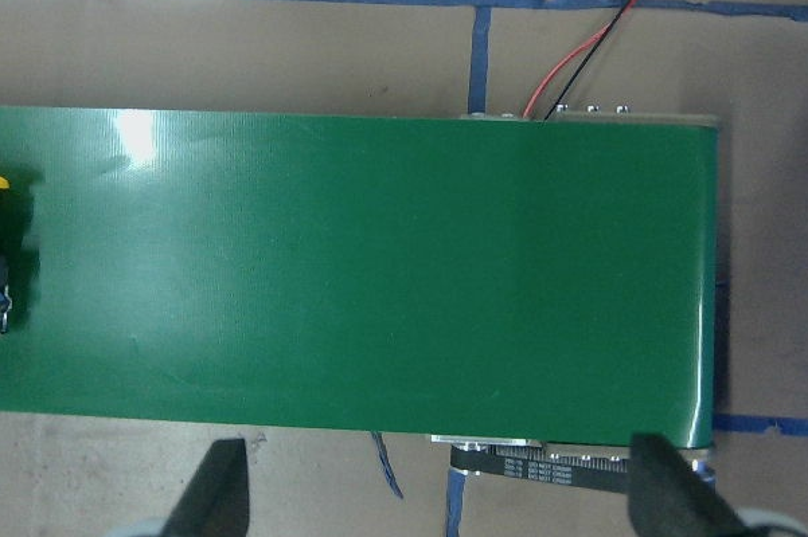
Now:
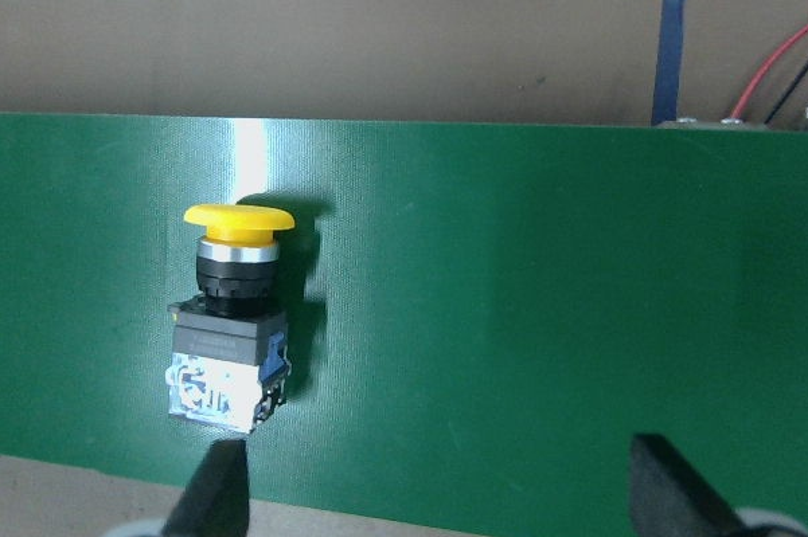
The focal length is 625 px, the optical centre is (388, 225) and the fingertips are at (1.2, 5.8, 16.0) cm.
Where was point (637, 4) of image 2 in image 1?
[454, 33]
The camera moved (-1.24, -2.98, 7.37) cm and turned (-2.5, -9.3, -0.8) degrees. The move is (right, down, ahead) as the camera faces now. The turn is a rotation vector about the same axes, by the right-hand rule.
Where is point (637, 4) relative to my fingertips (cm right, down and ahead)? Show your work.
Match in image 1: (454, 33)
Lens distortion: small
Without the rotation = (454, 33) rotated by (2.5, 9.3, 0.8) degrees = (564, -2)
Shift in x = 564 − 637 = -73 px
Pixels from centre = 564 − 388 = 176 px
Depth = (focal length × move right − pixels from centre × move ahead) / shift = (625 × (-1.24) − 176 × 7.37) / (-73) = (-775 − 1297.12) / (-73) = -2072.12 / (-73) = 28.4 cm
Right of the camera = (x − centre x) × depth / focal length = (637 − 388) × 28.4 / 625 = 11.3 cm
Down from the camera = (y − centre y) × depth / focal length = (4 − 225) × 28.4 / 625 = -10.0 cm
Offset = (right, down, depth) − fingertips = (11.3, -10.0, 28.4) − (1.2, 5.8, 16.0) = (10.1, -15.8, 12.4) cm
If I closed now, would that point be between the fingertips? no
